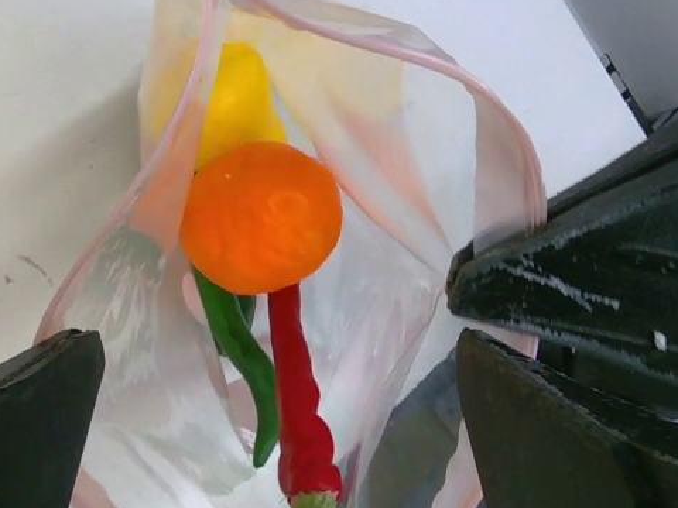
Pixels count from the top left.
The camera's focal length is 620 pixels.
The camera's distance to pixel (636, 184) comes out to 13.2 cm.
The camera's distance to pixel (625, 222) comes out to 13.0 cm.
In camera coordinates, pixel (93, 220) has a depth of 37.5 cm.
In this image, the depth of pixel (343, 387) is roughly 43.6 cm.
Pixel (469, 385) sits 13.9 cm from the camera.
Pixel (577, 9) sits 60.2 cm from the camera.
The actual distance between pixel (421, 110) and pixel (577, 9) is close to 22.6 cm.
The Euclidean distance from pixel (343, 387) to pixel (469, 385) measures 30.6 cm.
